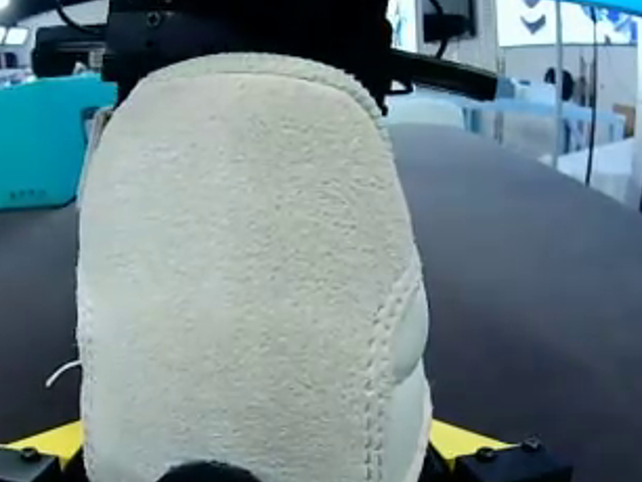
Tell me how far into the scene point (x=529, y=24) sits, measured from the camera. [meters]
3.697
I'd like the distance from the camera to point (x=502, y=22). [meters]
4.188
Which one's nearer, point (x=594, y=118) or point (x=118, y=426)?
point (x=118, y=426)
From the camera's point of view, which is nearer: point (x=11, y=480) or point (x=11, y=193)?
point (x=11, y=480)
